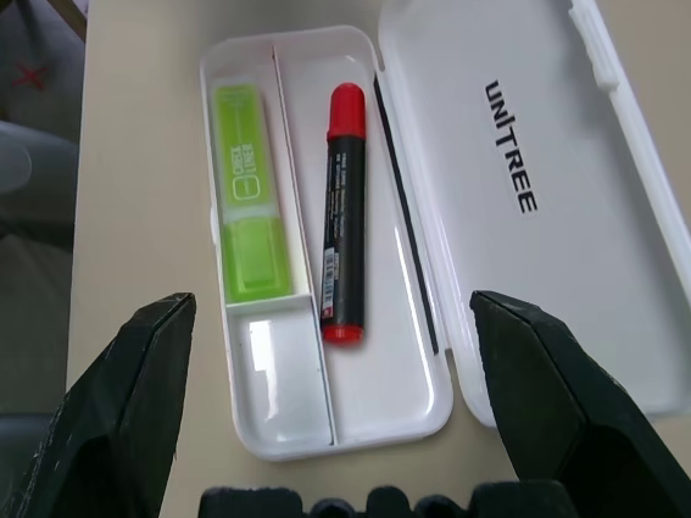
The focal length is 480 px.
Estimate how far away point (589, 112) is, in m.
0.147
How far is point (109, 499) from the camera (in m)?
0.080
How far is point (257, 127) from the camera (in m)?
0.225
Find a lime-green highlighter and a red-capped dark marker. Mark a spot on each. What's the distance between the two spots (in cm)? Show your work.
Lime-green highlighter: pixel (257, 273), depth: about 20.4 cm
Red-capped dark marker: pixel (341, 288), depth: about 19.8 cm
Difference in the image plane: about 3.6 cm
Depth difference = 20.4 - 19.8 = 0.6 cm
Distance = sqrt(difference in the image plane^2 + depth difference^2) = sqrt(3.6^2 + 0.6^2) = 3.6 cm
